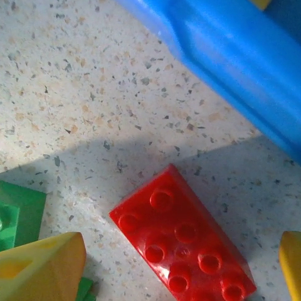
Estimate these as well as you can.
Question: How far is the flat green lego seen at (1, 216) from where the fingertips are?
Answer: 7.7 cm

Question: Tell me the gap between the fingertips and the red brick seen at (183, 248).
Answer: 0.9 cm

